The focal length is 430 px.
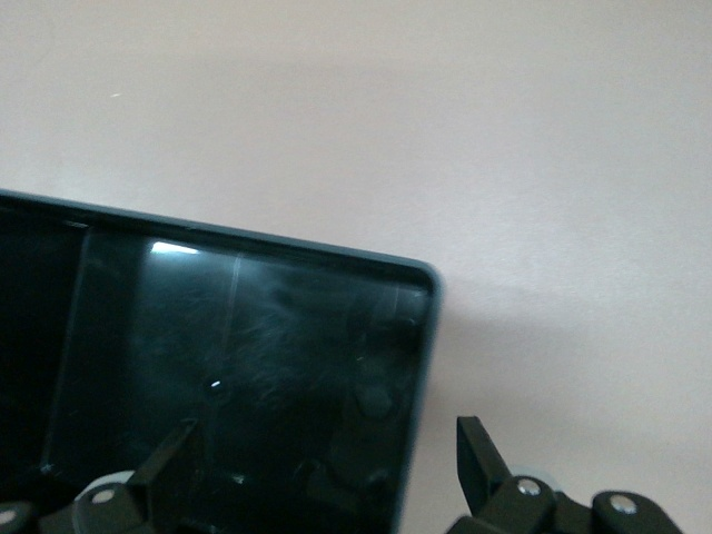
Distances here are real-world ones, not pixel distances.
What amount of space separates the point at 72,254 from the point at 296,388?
22.8 centimetres

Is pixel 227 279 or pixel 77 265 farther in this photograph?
pixel 77 265

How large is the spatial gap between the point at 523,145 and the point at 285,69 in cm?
19.4

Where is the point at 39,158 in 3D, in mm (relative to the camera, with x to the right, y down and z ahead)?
(-290, -100, 387)

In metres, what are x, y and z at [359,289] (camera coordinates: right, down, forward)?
(0.001, 0.016, 0.319)

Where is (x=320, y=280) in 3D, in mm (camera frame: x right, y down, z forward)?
(-29, 9, 325)

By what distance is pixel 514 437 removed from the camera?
11.41 inches

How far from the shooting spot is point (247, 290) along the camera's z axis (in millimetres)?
338

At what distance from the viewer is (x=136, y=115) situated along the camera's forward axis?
0.370 metres

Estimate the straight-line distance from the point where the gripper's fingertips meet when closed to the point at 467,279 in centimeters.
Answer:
17.2

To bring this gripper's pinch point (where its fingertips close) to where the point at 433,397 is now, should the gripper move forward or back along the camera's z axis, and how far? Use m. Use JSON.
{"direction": "forward", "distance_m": 0.139}

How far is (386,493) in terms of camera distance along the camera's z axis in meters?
0.306

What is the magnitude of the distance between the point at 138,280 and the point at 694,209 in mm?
413

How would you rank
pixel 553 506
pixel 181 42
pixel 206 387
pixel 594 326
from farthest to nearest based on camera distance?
1. pixel 181 42
2. pixel 206 387
3. pixel 594 326
4. pixel 553 506

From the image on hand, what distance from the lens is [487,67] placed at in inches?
12.25

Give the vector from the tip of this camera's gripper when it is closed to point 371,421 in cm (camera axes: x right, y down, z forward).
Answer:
(2.0, 5.1, 14.8)

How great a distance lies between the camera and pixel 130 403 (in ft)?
1.161

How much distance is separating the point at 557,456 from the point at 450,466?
7.1 cm

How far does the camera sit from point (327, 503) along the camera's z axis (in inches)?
12.38

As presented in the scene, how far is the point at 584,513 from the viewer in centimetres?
10.0

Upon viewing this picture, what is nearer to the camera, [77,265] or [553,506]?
[553,506]

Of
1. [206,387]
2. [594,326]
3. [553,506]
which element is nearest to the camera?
[553,506]

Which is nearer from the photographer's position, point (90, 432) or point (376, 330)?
point (376, 330)

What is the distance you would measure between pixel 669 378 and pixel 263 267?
289 millimetres

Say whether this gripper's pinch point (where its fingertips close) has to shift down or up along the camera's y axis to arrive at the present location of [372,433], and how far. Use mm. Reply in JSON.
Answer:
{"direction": "down", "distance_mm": 59}

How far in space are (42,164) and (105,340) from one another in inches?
6.82

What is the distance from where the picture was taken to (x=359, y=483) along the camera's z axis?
0.310 meters
